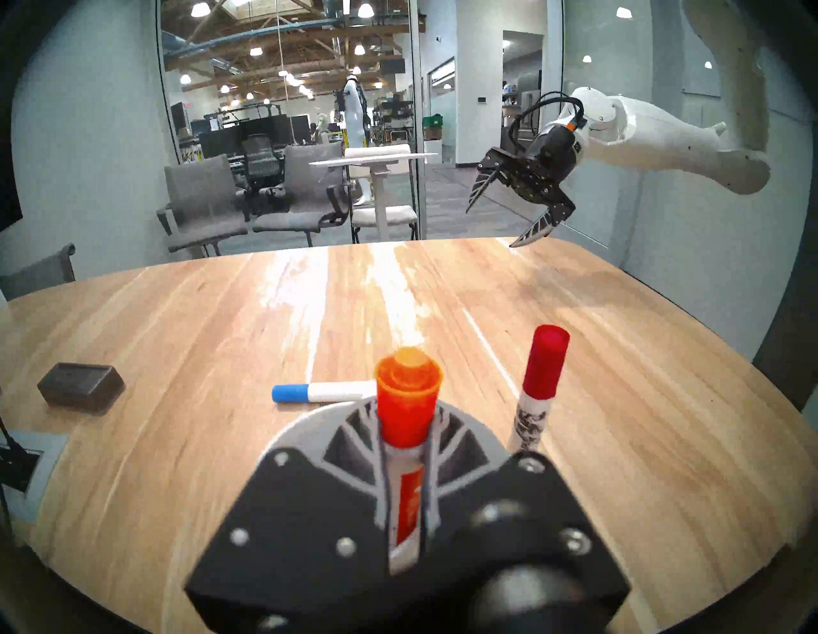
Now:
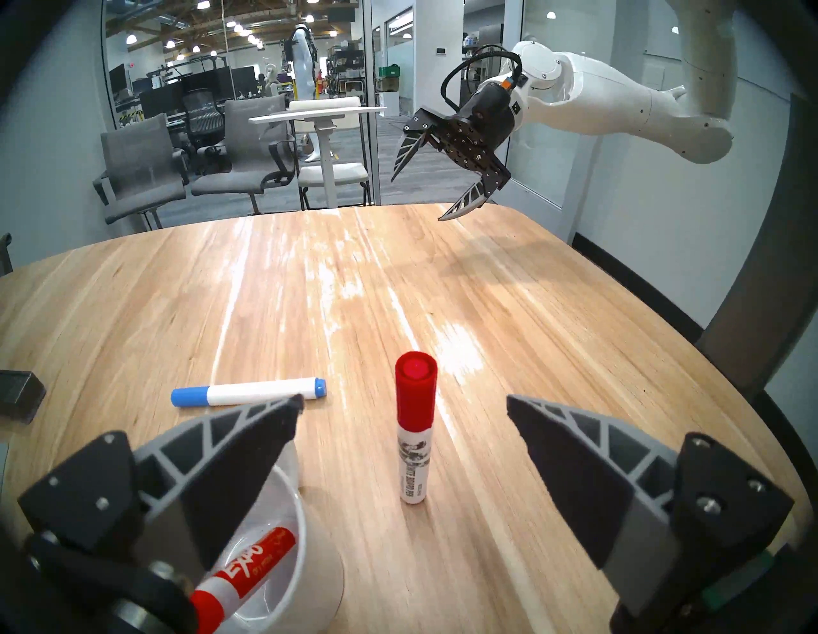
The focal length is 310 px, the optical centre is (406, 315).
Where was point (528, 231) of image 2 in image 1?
[590, 262]
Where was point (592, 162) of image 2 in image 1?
[638, 201]
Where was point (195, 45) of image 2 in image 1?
[249, 92]
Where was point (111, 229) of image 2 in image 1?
[173, 257]
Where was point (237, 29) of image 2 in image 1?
[289, 79]
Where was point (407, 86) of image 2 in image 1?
[450, 134]
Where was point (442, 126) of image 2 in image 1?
[511, 163]
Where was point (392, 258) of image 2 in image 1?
[462, 284]
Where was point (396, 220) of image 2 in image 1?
[461, 252]
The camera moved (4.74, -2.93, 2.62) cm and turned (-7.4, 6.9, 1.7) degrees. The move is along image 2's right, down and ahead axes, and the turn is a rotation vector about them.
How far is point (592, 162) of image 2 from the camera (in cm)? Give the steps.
In image 1: (638, 201)
Lens distortion: too large to triangulate
Depth by eye: about 163.3 cm
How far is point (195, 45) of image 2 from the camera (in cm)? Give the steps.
In image 1: (249, 92)
Lens distortion: too large to triangulate
Depth by eye: about 371.3 cm
